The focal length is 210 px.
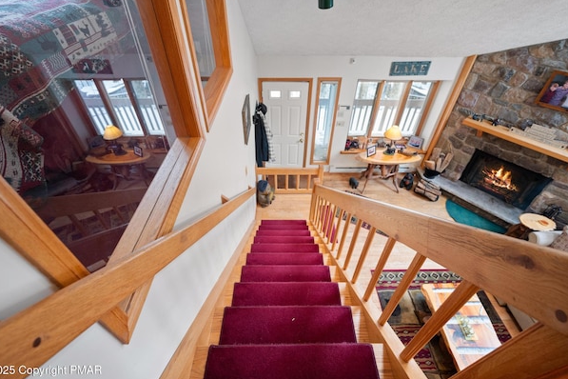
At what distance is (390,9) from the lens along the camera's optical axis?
199 centimetres

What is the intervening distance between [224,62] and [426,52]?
11.3ft

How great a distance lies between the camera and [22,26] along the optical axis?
0.63m

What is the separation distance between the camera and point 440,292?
7.03 feet

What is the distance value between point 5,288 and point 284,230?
103 inches

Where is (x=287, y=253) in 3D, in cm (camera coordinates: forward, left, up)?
(189, -3, -58)

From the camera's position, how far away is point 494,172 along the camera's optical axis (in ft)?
11.4

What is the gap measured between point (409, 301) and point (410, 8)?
3000 millimetres

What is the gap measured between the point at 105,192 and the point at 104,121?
390 mm

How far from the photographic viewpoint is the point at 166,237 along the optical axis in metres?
0.64

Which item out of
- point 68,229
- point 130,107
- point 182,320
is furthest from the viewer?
point 130,107

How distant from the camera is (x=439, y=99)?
152 inches

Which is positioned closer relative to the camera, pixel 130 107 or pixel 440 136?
pixel 130 107

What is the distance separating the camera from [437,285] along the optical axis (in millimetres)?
2236

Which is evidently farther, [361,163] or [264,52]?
[361,163]

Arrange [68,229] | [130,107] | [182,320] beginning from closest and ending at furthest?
[68,229]
[182,320]
[130,107]

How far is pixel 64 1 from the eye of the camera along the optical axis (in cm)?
79

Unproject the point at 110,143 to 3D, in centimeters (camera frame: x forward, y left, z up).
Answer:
(109, 93, 25)

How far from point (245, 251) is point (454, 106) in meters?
4.50

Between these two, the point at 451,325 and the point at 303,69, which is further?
the point at 303,69

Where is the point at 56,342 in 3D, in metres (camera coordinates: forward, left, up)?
(0.34, 0.37, -0.24)

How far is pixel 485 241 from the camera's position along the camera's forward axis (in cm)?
47

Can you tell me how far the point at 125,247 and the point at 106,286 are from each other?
276 mm
